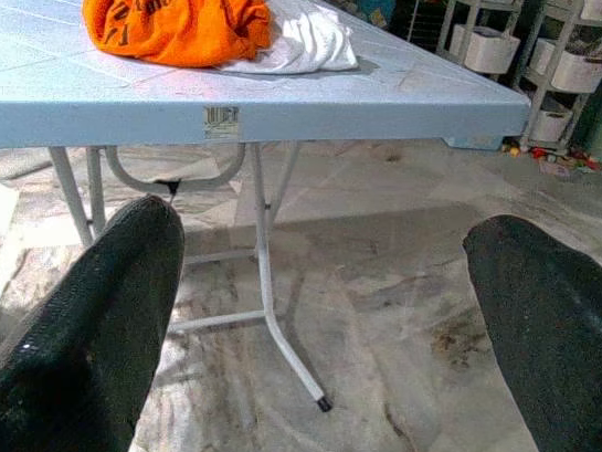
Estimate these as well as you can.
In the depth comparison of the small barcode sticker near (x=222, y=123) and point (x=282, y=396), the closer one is the small barcode sticker near (x=222, y=123).
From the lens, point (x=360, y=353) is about 43.8 inches away.
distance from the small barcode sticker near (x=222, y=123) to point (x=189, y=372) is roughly 30.0 inches
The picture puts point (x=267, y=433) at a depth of 36.3 inches.
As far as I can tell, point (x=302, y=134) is 17.7 inches from the camera.
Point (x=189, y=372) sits 40.0 inches from the camera.
